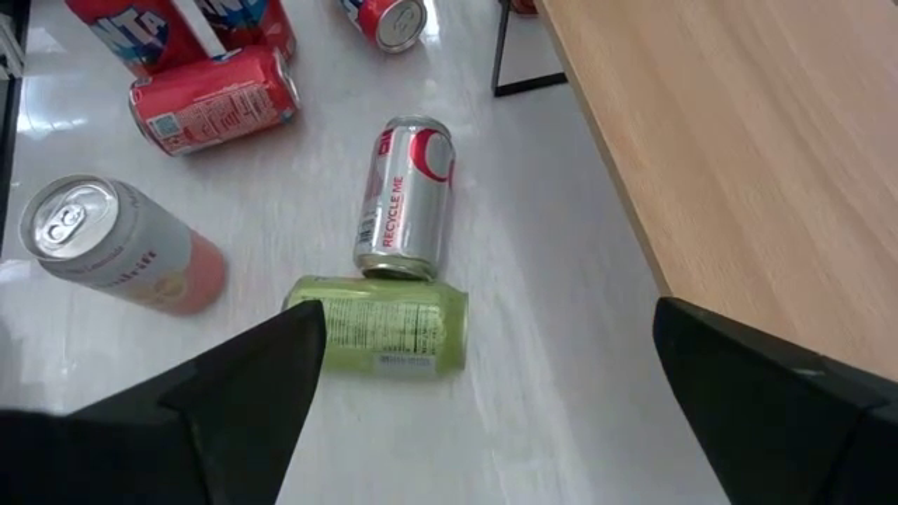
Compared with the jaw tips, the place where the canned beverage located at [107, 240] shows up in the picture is higher.
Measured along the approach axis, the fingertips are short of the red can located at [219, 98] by 27.9 centimeters.
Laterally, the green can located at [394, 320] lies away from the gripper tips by 4.4 centimeters to the left.
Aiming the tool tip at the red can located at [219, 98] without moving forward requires 19.1 centimeters to the left and 4.4 centimeters up.
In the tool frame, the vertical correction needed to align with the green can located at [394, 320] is 8.6 centimeters down.
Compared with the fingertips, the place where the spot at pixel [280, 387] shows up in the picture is lower.
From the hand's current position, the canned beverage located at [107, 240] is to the left.
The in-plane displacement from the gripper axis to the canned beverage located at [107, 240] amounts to 20.1 centimeters to the left and 2.6 centimeters down.
